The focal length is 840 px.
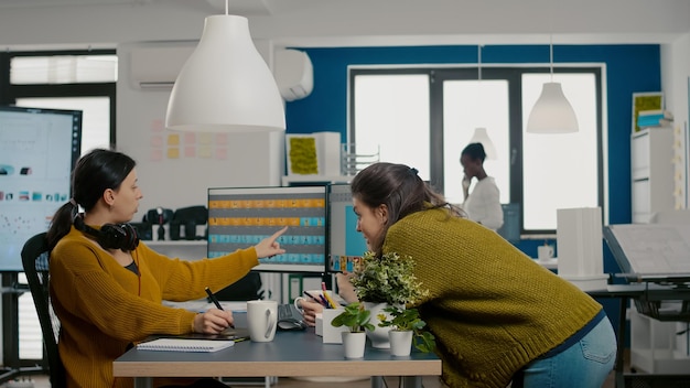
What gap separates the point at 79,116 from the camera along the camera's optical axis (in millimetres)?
4695

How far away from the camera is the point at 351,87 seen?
741 centimetres

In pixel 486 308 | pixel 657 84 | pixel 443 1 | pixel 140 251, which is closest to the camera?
pixel 486 308

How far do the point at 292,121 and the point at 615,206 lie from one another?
114 inches

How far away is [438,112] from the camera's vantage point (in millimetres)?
7410

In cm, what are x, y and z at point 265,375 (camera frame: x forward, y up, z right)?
(188, -41, -18)

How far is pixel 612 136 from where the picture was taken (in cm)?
723

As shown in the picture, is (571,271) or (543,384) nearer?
(543,384)

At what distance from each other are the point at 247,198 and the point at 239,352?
173 centimetres

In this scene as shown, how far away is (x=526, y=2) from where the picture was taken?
5.77 m

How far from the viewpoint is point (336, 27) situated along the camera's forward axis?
583 centimetres

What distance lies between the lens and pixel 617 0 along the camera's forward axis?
5.79 m

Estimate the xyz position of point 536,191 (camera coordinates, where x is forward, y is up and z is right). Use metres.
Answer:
(7.36, 0.02, 1.68)

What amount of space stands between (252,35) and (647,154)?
3196mm

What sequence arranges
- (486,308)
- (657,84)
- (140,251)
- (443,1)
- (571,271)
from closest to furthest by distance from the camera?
(486,308), (140,251), (571,271), (443,1), (657,84)

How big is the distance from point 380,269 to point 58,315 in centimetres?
102

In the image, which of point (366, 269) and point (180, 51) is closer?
point (366, 269)

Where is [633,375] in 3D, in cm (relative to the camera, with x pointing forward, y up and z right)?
(435, -94, 150)

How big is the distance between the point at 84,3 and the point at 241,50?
3707mm

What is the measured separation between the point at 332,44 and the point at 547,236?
2.59 metres

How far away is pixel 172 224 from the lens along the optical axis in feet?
18.5

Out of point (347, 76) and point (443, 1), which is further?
point (347, 76)

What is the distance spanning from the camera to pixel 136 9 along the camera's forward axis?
593 centimetres
